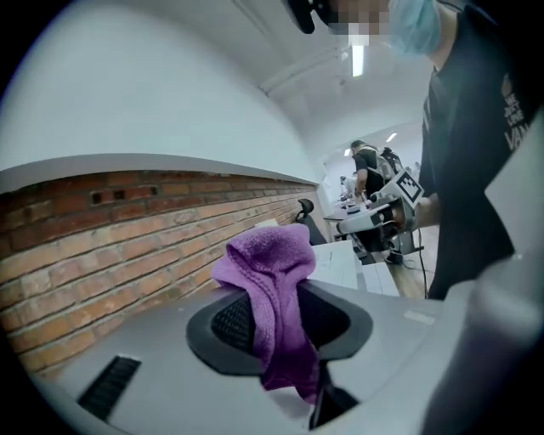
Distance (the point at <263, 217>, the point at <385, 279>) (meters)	0.76
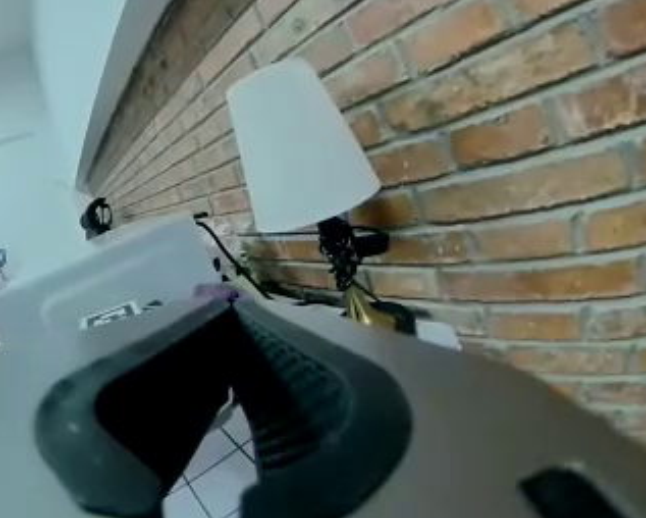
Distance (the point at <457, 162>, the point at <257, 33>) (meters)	0.36
